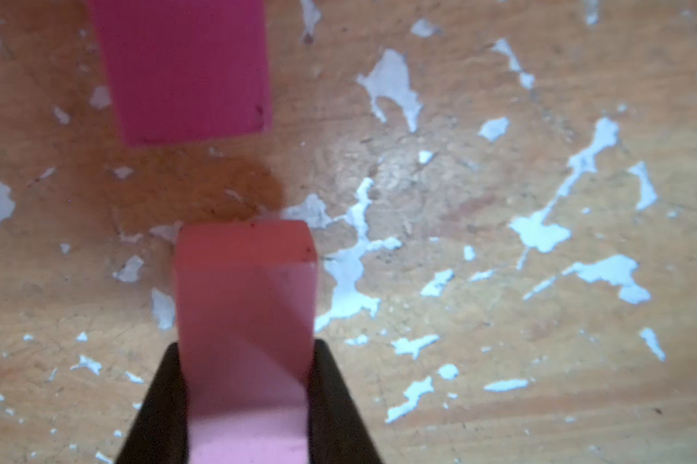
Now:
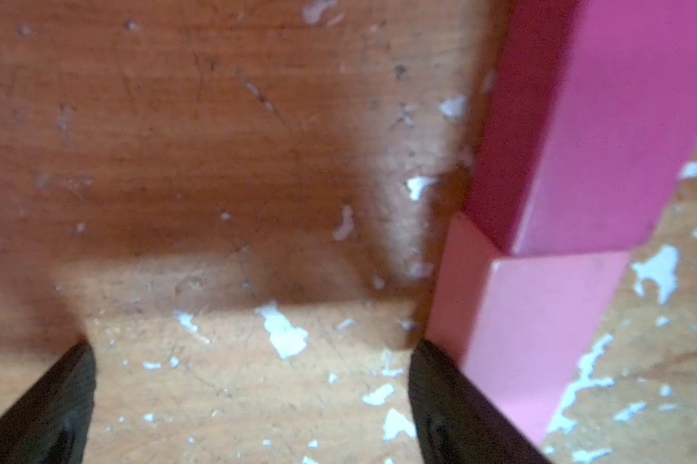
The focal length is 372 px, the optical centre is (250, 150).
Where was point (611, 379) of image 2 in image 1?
[395, 239]
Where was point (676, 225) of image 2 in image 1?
[386, 20]
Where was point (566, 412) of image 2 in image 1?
[360, 287]
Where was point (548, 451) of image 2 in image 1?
[360, 340]
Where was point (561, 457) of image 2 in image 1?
[378, 347]
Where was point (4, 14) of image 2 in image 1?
out of view
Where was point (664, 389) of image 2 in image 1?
[466, 251]
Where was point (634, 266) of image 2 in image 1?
[358, 80]
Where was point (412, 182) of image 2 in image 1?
out of view
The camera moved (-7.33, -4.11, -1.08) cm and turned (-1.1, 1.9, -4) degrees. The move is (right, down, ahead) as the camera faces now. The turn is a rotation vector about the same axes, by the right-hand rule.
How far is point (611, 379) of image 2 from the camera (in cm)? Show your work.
In image 1: (395, 239)
Lens distortion: small, but non-square pixels can throw off triangulation
Estimated depth ≈ 10.9 cm
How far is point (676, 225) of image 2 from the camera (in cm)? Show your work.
In image 1: (386, 20)
Lens distortion: small, but non-square pixels can throw off triangulation
Estimated depth ≈ 8.7 cm
